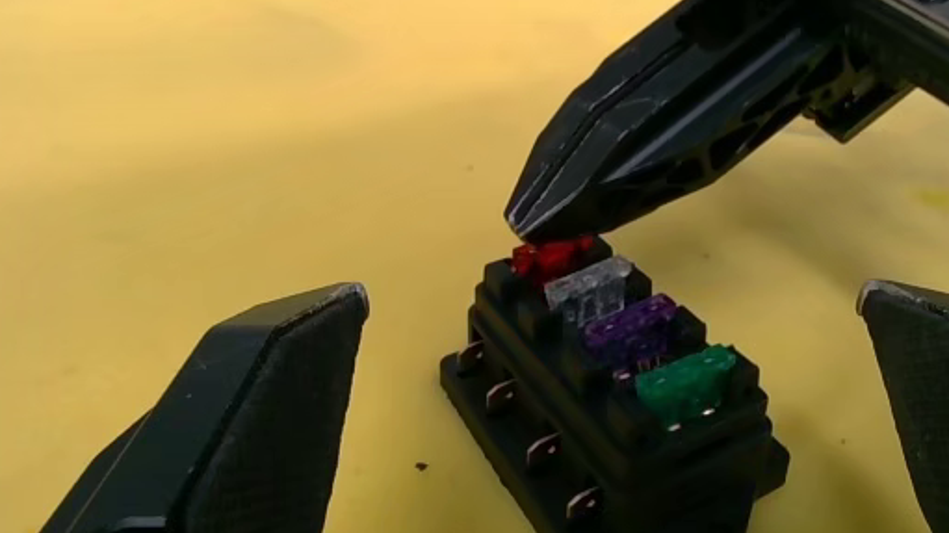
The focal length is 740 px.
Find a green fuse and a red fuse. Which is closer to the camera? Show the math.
Green fuse: at (688, 383), depth ≈ 13.3 cm
Red fuse: at (552, 257), depth ≈ 15.7 cm
Comparison: 13.3 < 15.7
Answer: green fuse
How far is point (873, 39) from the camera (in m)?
0.142
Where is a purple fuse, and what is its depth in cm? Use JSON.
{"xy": [632, 331], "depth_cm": 14.1}
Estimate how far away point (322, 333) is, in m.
0.086
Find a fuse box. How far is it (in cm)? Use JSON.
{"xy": [608, 428], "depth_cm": 13.2}
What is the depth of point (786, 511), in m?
0.150
